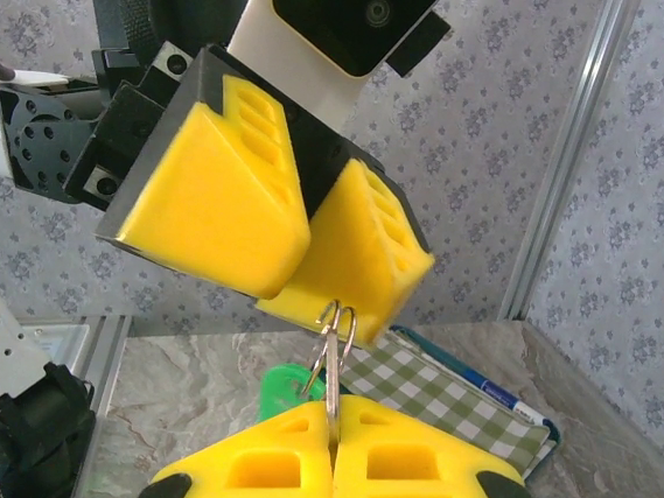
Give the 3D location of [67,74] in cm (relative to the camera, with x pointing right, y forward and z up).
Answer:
(-34.1, 57.9, 22.6)

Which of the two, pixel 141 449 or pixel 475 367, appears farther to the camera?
pixel 475 367

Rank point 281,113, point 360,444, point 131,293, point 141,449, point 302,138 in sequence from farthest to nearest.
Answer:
point 131,293 > point 141,449 > point 302,138 > point 281,113 > point 360,444

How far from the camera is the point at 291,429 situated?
7.8 centimetres

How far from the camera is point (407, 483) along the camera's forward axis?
0.204ft

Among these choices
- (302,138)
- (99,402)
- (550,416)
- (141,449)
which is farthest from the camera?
(550,416)

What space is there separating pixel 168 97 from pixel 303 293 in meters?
0.081

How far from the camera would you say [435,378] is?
0.688 metres

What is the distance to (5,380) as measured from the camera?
389mm

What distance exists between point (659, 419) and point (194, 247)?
77.5 cm

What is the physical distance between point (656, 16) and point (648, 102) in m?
0.118

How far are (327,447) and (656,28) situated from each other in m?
0.818

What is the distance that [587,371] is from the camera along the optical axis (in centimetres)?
76.4

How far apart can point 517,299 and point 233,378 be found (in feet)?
1.910

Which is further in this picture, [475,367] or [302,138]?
[475,367]

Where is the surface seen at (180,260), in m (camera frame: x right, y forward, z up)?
(-0.030, 0.089, -0.002)

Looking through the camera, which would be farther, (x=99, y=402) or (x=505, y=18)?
(x=505, y=18)

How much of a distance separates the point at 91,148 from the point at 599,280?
798 mm

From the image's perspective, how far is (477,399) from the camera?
25.85 inches

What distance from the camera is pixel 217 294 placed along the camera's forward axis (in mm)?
774

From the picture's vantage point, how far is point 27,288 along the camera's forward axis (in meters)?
0.694

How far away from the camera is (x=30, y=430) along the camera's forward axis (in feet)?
1.289

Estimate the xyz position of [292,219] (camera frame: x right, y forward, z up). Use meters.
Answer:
(-0.007, 0.086, 0.006)
